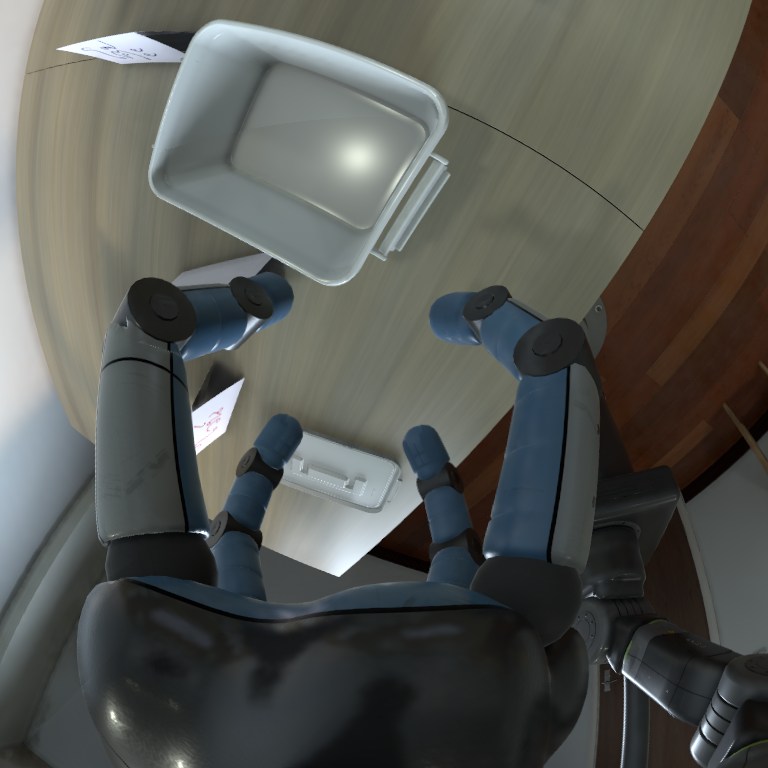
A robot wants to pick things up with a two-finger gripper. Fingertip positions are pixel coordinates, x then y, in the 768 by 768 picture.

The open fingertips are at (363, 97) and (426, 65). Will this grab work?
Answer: Yes

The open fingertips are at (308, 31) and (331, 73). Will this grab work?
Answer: No

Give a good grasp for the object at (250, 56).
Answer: [[302, 76], [318, 22]]

